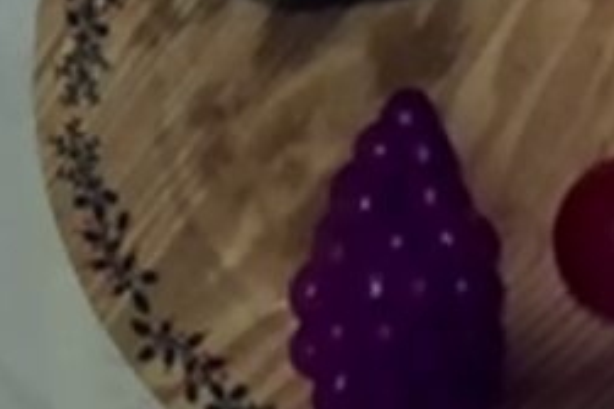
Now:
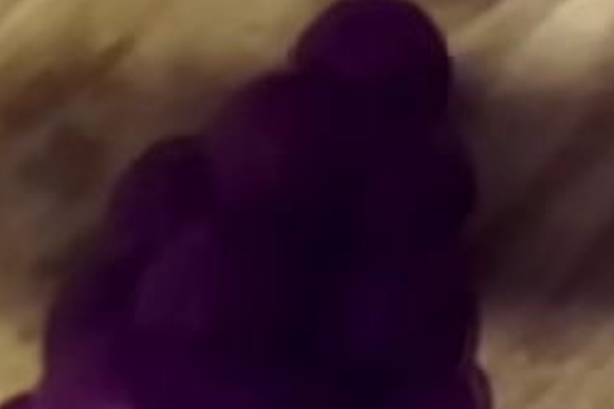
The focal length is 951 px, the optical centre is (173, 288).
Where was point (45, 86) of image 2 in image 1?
[277, 142]
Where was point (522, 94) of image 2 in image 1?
[467, 104]
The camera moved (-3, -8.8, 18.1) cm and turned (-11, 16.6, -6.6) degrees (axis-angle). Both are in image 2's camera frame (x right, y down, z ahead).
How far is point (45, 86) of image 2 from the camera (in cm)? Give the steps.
Match in image 1: (277, 142)
Lens distortion: small
Without the rotation = (277, 142) rotated by (11, -16.6, 6.6) degrees = (26, -58)
Shift in y = -58 - 86 = -144 px
Pixels from centre = -58 - 288 = -346 px
Depth = (focal length * move down - pixels from centre * move ahead) / shift = (951 * (-8.8) - (-346) * 18.1) / (-144) = (-8368.8 - (-6262.6)) / (-144) = -2106.2 / (-144) = 14.6 cm
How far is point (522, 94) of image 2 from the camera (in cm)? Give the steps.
Match in image 1: (467, 104)
Lens distortion: too large to triangulate
Depth by eye: about 12.9 cm
